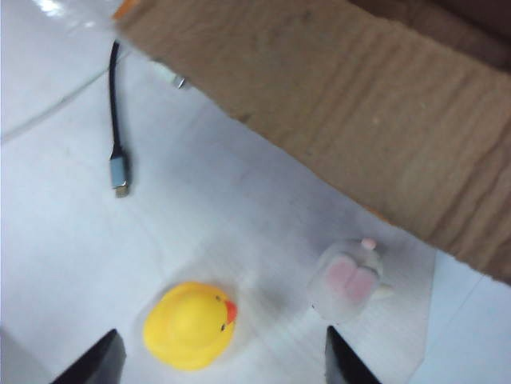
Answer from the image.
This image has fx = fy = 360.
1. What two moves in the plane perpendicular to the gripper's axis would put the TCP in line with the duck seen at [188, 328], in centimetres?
Shift 2.8 cm left and 7.1 cm down.
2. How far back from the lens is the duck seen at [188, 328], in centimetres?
Around 18.1 cm.
